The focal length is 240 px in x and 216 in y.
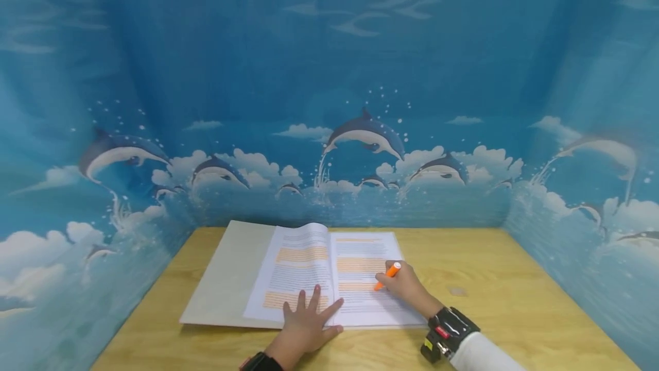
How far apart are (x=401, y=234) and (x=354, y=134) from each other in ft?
1.292

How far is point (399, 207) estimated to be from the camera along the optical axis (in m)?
0.723

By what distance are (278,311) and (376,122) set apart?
50.2 cm

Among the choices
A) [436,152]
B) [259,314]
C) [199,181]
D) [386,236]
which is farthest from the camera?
[386,236]

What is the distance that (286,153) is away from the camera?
0.597 metres

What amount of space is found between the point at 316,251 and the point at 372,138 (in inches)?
14.19

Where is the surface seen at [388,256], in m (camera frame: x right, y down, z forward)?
(0.164, 0.221, 0.693)

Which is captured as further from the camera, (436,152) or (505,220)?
(505,220)

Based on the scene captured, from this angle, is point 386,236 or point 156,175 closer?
point 156,175

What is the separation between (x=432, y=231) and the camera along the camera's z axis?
77.5 cm

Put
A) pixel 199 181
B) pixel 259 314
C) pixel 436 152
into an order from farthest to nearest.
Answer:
pixel 199 181, pixel 436 152, pixel 259 314

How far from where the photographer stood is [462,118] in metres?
0.538

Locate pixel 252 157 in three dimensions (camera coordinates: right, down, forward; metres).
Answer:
(-0.196, -0.078, 0.609)

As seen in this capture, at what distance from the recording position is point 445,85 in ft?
1.612

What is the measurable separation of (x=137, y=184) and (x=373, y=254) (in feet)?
2.047

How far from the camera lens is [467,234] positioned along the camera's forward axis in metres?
0.774

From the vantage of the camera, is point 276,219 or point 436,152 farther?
point 276,219

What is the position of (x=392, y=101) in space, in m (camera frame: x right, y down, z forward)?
(0.131, -0.197, 0.515)

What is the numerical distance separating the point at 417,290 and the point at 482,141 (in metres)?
0.404

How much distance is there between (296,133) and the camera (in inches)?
22.11

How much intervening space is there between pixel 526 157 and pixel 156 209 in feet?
3.048

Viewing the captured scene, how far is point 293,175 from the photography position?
0.640 meters

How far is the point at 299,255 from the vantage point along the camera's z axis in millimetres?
649
